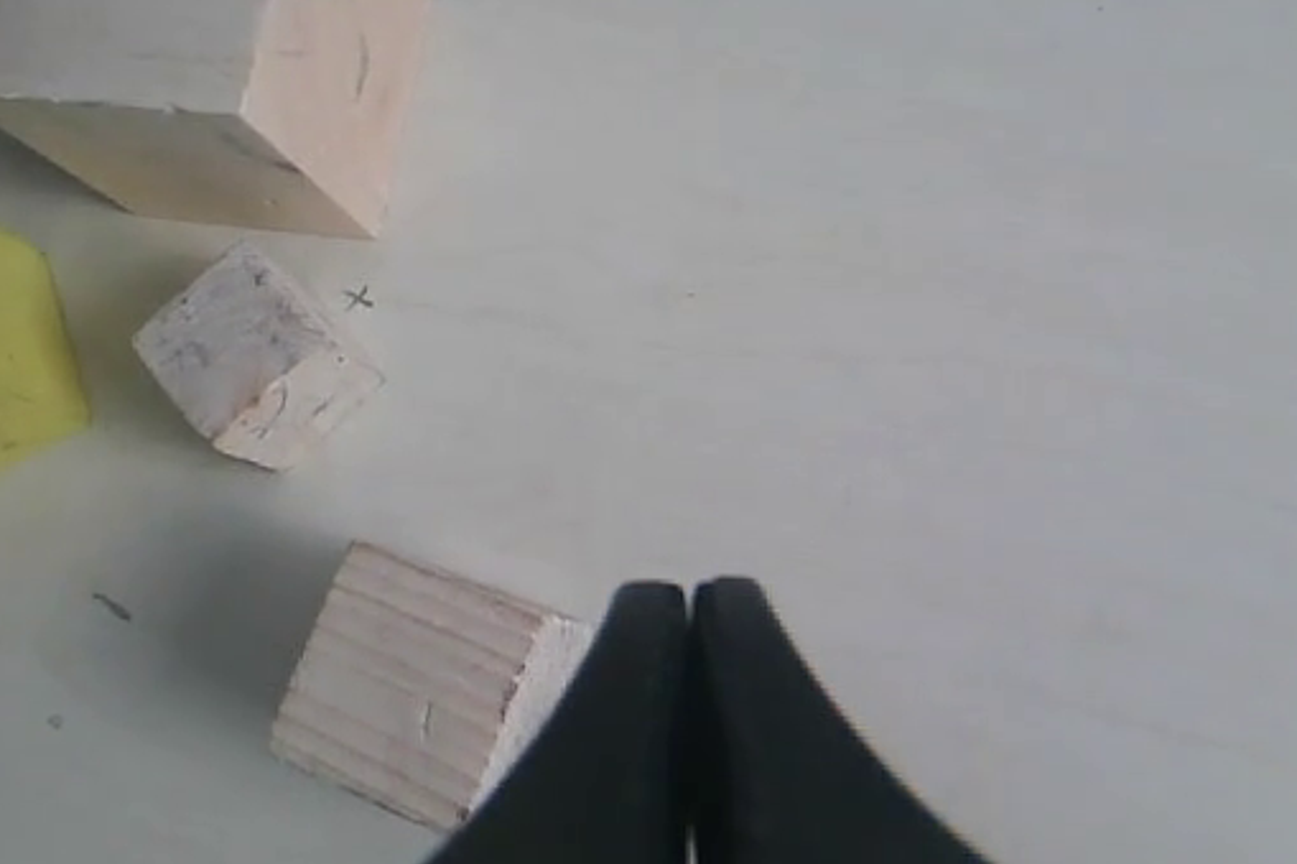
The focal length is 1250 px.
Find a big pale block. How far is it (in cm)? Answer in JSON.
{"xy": [200, 19], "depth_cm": 29.8}
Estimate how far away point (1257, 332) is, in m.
0.315
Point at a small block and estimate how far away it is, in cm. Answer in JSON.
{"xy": [431, 674], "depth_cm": 27.6}
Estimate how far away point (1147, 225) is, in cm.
32.7
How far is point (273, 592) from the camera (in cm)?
34.0
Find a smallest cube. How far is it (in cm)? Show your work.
Location: (256, 363)
Endpoints: (184, 294), (325, 434)
Span in the image = √((325 − 184)² + (434 − 294)²) = 199 px
Actual span ≈ 5.2 cm
Depth = focal length × actual span / span in the image = 1250 × 5.2 / 199 = 32.7 cm
